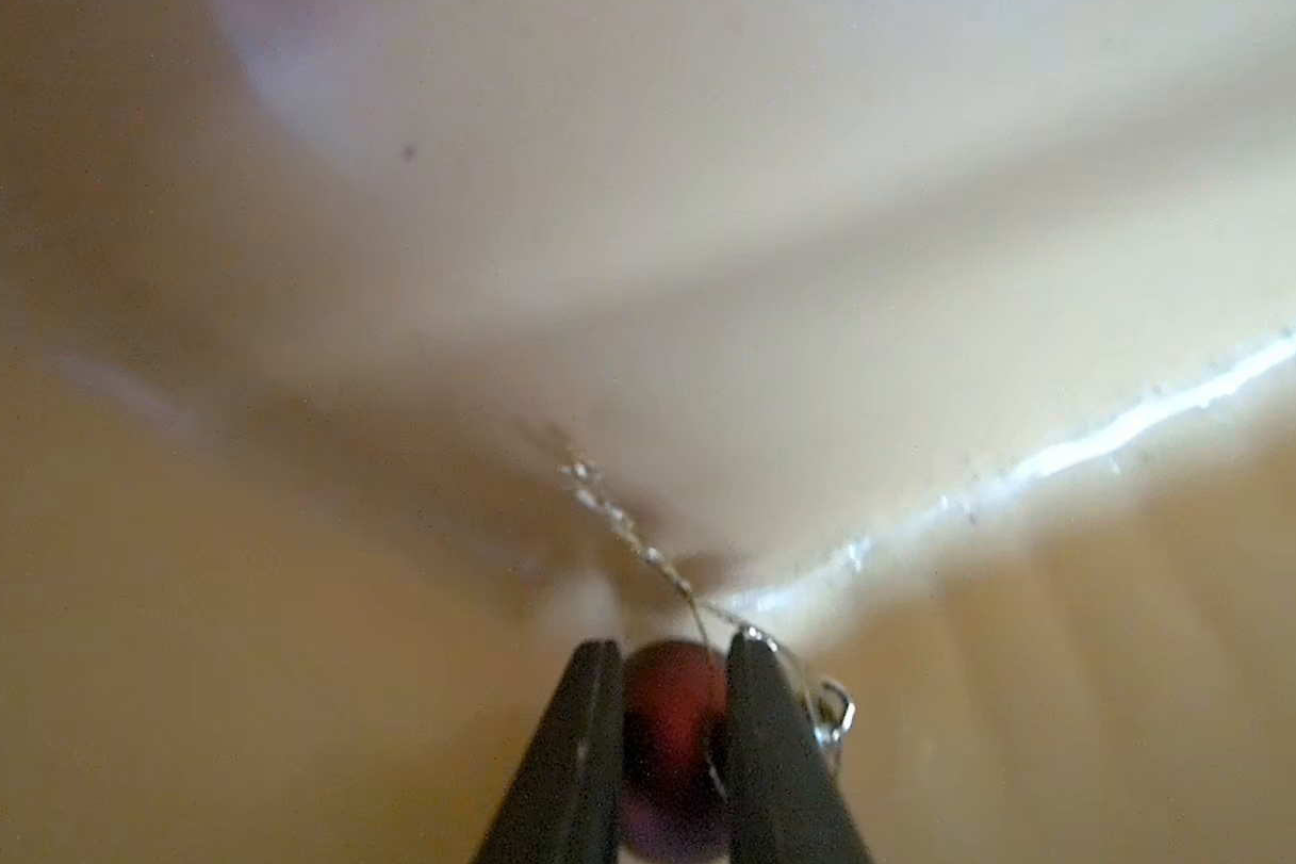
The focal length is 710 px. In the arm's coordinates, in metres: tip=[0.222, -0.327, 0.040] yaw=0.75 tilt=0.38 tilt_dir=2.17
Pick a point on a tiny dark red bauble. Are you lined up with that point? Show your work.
Tiny dark red bauble: at (673, 679)
Spot straight below the gripper: (662, 756)
Offset right in the picture ≈ 0.001 m
Offset up in the picture ≈ 0.016 m
Picture right, in the arm's axes = (cos(yaw), sin(yaw)) = (cos(0.75), sin(0.75)) = (0.732, 0.682)
Picture up, in the arm's axes = (-sin(yaw), cos(yaw)) = (-0.682, 0.732)
Move = offset right * picture right + offset up * picture up = 0.001 * (0.732, 0.682) + 0.016 * (-0.682, 0.732) = (-0.010, 0.012) m
Target = tip + move = (0.222, -0.327) + (-0.010, 0.012) = (0.212, -0.315) m
Distance to move = sqrt((-0.010)^2 + 0.012^2) = 0.016 m
Lined up (within 0.02 m)? 0.016 < 0.02, so yes
